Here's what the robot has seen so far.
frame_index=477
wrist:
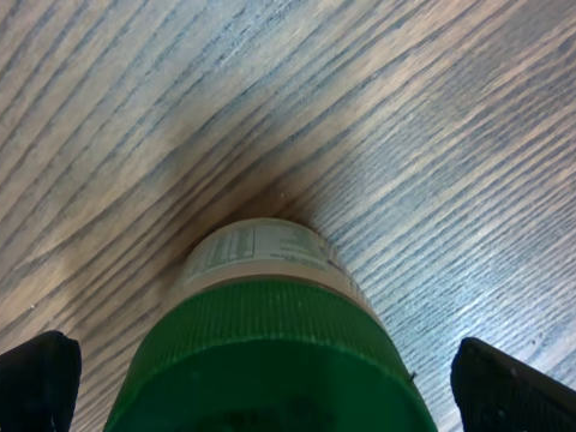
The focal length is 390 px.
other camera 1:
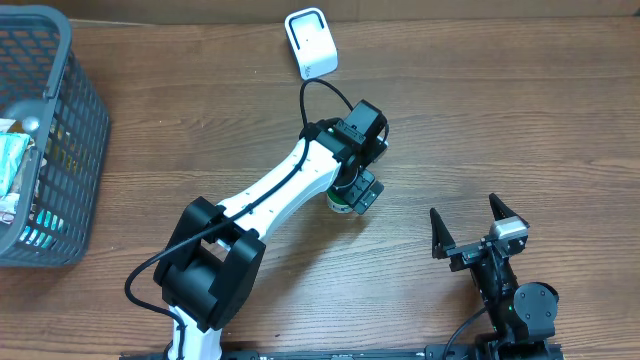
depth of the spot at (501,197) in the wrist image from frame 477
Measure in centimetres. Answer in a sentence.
Relative to the camera, the spot at (501,197) in the wrist image from frame 477 sits at a depth of 15.1 centimetres.
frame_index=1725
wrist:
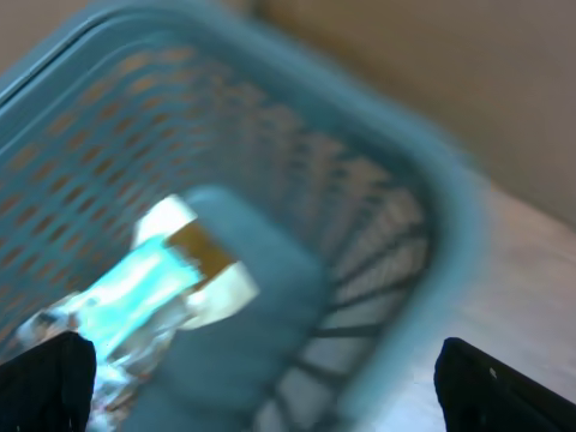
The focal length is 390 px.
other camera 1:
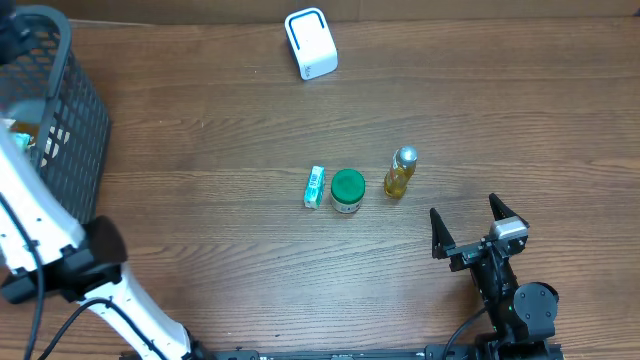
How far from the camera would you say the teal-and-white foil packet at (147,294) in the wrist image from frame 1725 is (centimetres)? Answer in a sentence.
The distance from the camera to the teal-and-white foil packet at (147,294) in the wrist image from frame 1725 is 38.6 centimetres.
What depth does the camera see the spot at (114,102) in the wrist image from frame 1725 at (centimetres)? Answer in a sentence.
From the lens, the spot at (114,102) in the wrist image from frame 1725 is about 31.7 centimetres away.
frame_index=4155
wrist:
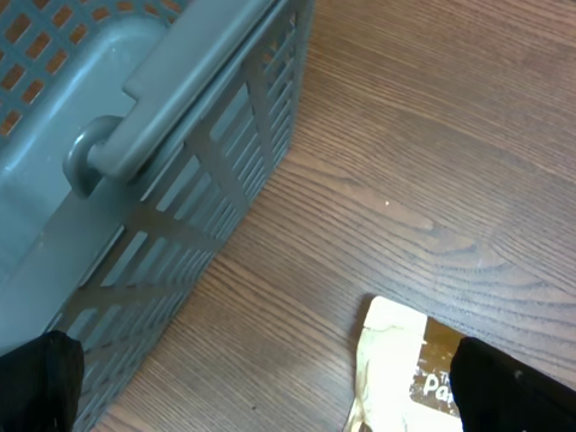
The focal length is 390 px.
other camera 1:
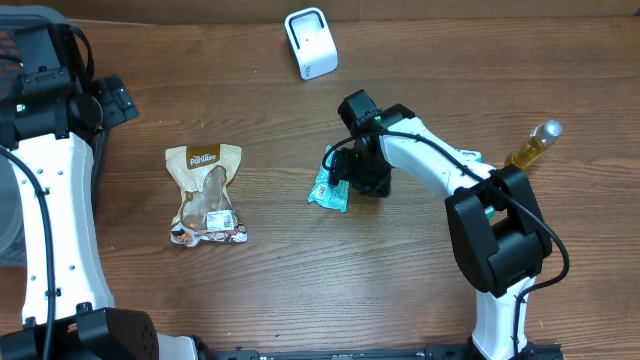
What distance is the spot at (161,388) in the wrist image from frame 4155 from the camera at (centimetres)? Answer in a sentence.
The range from the camera to the spot at (161,388) in the wrist image from frame 4155 is 34.1 centimetres.
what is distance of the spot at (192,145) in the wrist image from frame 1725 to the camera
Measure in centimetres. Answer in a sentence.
The spot at (192,145) in the wrist image from frame 1725 appears at a camera distance of 42.3 centimetres.
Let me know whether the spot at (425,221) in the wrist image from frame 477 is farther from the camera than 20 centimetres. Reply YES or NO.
NO
